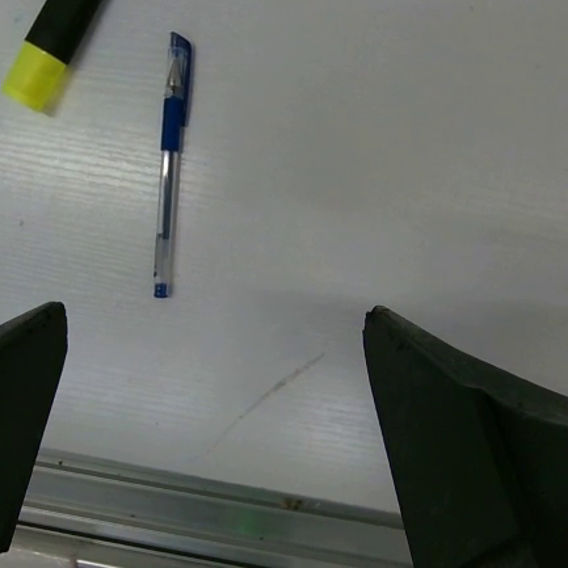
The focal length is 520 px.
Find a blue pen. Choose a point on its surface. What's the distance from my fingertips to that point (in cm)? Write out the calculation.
Where the fingertips would meet: at (213, 315), depth ~ 14.9 cm
Blue pen: at (176, 99), depth ~ 28.5 cm
Ahead = object depth - fingertip depth = 28.5 - 14.9 = 13.6 cm
Right of the fingertips ~ -2.6 cm
Down from the fingertips ~ -10.2 cm
Distance = sqrt(ahead**2 + right**2 + down**2) = sqrt(13.6**2 + (-2.6)**2 + (-10.2)**2) = 17.2 cm
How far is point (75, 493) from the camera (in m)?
0.326
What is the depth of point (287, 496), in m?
0.305
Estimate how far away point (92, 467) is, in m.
0.317
